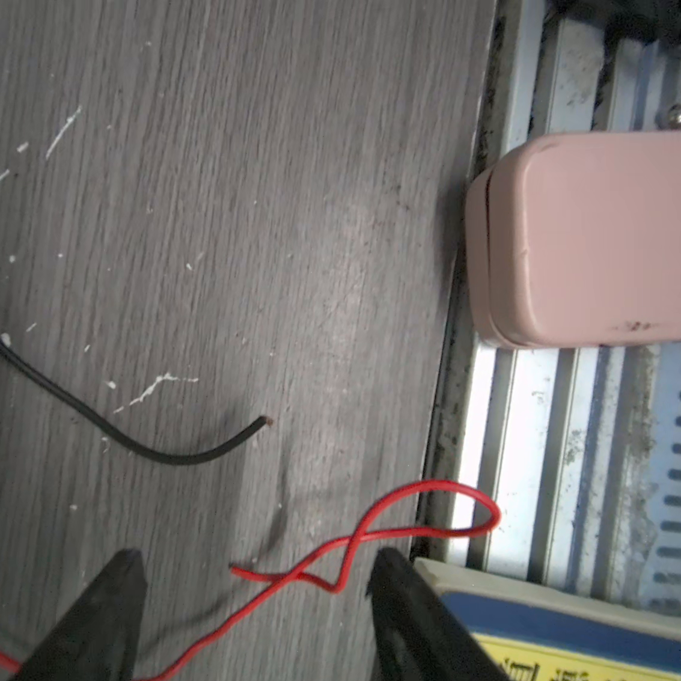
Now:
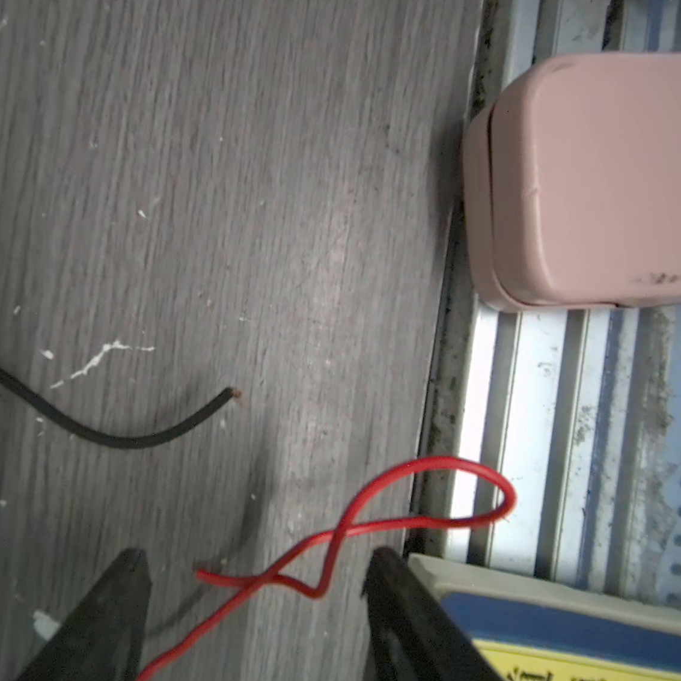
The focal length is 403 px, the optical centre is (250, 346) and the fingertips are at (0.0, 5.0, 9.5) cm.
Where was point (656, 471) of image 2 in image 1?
[640, 489]
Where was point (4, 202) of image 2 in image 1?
[77, 259]
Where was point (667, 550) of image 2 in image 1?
[649, 560]
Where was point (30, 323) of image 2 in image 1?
[98, 358]
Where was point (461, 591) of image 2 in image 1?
[459, 590]
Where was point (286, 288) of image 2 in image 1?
[309, 328]
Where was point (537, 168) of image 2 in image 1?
[527, 233]
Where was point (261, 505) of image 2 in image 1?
[286, 512]
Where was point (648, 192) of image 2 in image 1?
[626, 251]
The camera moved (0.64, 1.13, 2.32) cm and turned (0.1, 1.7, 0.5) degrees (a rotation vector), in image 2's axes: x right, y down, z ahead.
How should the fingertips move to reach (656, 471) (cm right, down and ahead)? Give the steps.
Match in image 1: (640, 489)
Lens distortion: small
Without the rotation = (640, 489) rotated by (-0.1, -1.7, -0.5) degrees = (619, 483)
Shift in x = 619 - 656 = -37 px
Pixels from centre = 619 - 250 = 369 px
Depth = (focal length * move right - pixels from centre * move ahead) / shift = (403 * 0.64 - 369 * 2.32) / (-37) = (257.92 - 856.08) / (-37) = -598.16 / (-37) = 16.2 cm
Right of the camera ≈ 16.4 cm
Down from the camera ≈ 4.7 cm
Offset = (right, down, depth) - fingertips = (16.4, 4.7, 16.2) - (0.0, 5.0, 9.5) = (16.4, -0.3, 6.7) cm
Between the fingers? no
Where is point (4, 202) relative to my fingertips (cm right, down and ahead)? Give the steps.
Match in image 1: (77, 259)
Lens distortion: small
Without the rotation = (77, 259) rotated by (-0.1, -1.7, -0.5) degrees = (62, 260)
Shift in x = 62 - 4 = 58 px
Pixels from centre = 62 - 250 = -188 px
Depth = (focal length * move right - pixels from centre * move ahead) / shift = (403 * 0.64 - (-188) * 2.32) / 58 = (257.92 - (-436.16)) / 58 = 694.08 / 58 = 12.0 cm
Right of the camera ≈ -7.3 cm
Down from the camera ≈ -4.0 cm
Offset = (right, down, depth) - fingertips = (-7.3, -4.0, 12.0) - (0.0, 5.0, 9.5) = (-7.3, -9.0, 2.5) cm
Between the fingers? no
